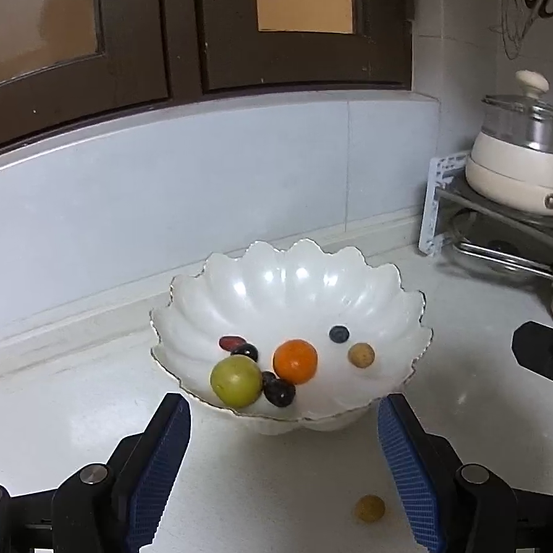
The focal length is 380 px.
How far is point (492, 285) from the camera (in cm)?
52.6
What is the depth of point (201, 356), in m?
0.405
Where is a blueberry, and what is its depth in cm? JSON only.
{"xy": [279, 392], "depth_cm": 34.8}
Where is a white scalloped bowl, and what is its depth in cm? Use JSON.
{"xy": [269, 297], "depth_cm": 48.7}
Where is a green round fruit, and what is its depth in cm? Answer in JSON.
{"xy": [234, 378], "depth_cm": 33.3}
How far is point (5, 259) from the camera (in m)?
0.353
